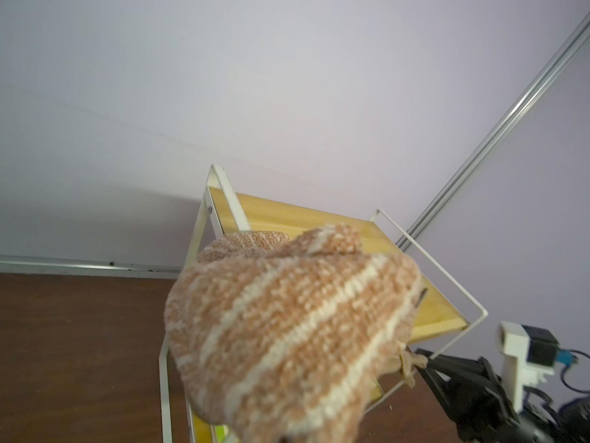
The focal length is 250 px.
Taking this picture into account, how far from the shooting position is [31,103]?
332 millimetres

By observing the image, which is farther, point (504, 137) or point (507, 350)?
point (504, 137)

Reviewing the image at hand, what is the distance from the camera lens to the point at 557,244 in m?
0.604

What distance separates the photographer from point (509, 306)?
65.4 centimetres

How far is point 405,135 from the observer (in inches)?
24.66

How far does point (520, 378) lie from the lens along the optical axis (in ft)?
0.931

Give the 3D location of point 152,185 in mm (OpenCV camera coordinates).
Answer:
(-268, -62, 456)

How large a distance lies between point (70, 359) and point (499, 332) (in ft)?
1.959

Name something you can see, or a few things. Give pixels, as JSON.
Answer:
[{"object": "cloth", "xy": [288, 326]}]

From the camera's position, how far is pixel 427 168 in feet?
2.397

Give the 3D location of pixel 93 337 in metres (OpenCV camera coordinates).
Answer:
(-0.339, 0.182, 0.396)

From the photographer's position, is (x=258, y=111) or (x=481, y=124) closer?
(x=258, y=111)

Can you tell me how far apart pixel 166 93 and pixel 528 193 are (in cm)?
84.9

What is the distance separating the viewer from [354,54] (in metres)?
0.469

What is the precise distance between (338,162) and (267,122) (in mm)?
201

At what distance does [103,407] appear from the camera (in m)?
0.337

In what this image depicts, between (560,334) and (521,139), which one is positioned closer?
(560,334)

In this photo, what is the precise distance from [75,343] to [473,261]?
0.935m
